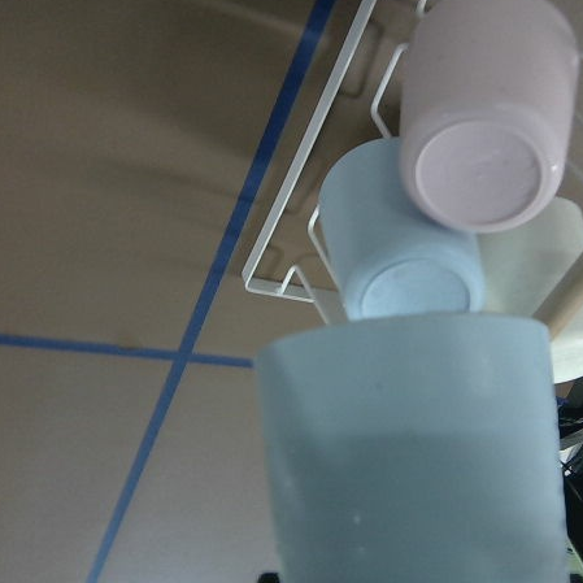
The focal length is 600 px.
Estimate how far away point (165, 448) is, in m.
0.499
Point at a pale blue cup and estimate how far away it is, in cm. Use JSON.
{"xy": [400, 264], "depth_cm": 23.2}
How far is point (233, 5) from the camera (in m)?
0.300
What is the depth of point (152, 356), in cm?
43.1
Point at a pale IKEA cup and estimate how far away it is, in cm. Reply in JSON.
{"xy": [412, 426], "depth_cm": 11.4}
